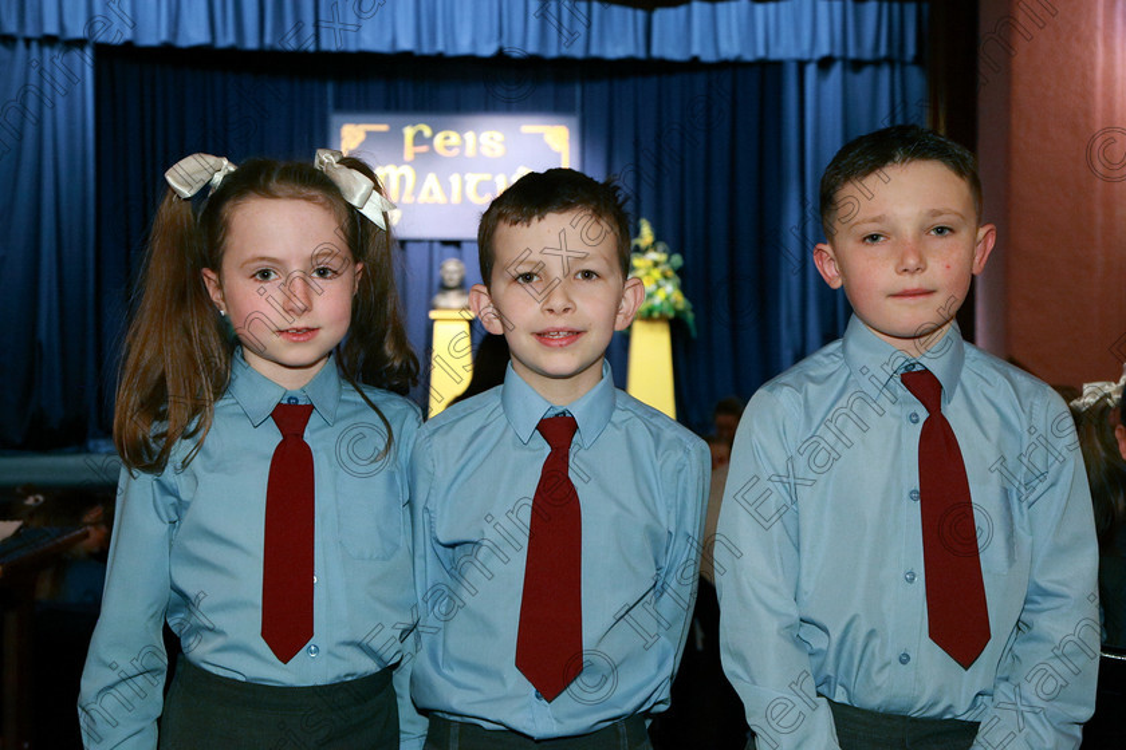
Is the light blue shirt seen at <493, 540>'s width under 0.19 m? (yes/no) no
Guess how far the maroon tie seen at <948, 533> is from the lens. 1.48 m
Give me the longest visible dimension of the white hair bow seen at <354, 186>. 0.11 m
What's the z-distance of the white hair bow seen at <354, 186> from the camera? 1.65 m
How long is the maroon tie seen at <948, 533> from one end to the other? 0.28 m
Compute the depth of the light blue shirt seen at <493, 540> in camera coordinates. 1.55 m
